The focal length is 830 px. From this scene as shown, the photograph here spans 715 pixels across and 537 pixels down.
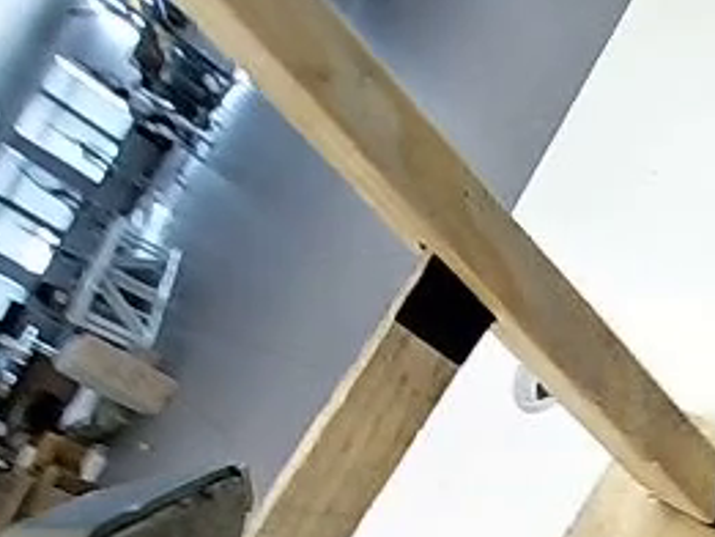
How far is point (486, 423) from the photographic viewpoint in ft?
1.407

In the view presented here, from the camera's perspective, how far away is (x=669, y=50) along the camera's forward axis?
20.07 inches

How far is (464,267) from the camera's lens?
195 millimetres

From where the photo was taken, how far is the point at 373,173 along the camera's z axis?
18.7cm

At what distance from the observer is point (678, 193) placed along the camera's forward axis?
410mm

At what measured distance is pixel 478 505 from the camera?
0.390 m

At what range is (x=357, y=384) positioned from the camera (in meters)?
0.206

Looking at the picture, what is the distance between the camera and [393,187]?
0.610ft
